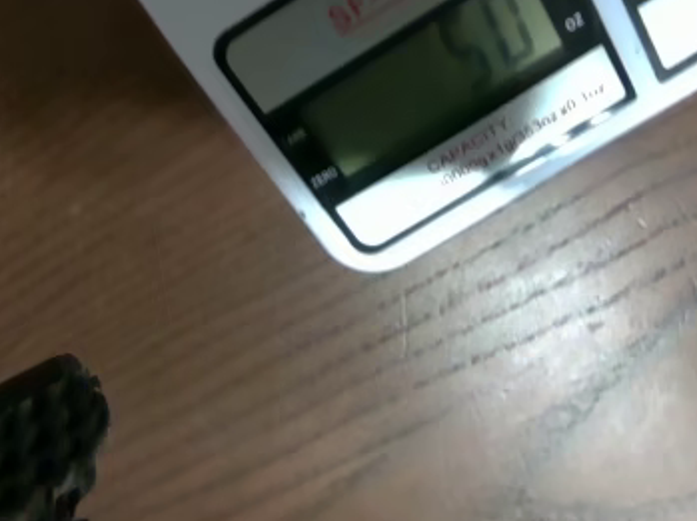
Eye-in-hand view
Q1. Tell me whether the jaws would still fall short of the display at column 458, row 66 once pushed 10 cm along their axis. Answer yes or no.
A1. no

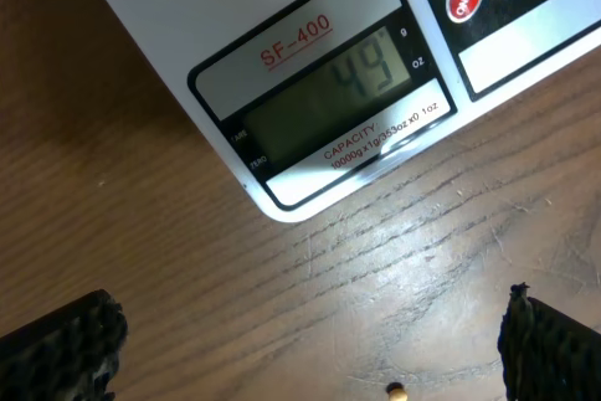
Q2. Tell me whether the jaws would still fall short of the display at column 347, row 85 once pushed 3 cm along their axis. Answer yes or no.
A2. yes

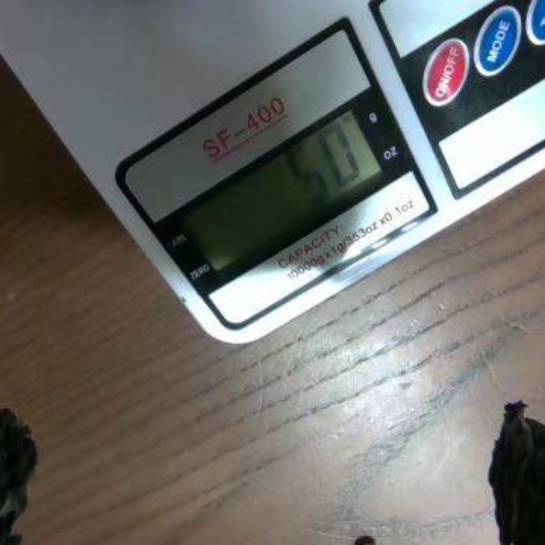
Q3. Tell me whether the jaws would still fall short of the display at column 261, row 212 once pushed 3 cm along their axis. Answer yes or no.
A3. yes

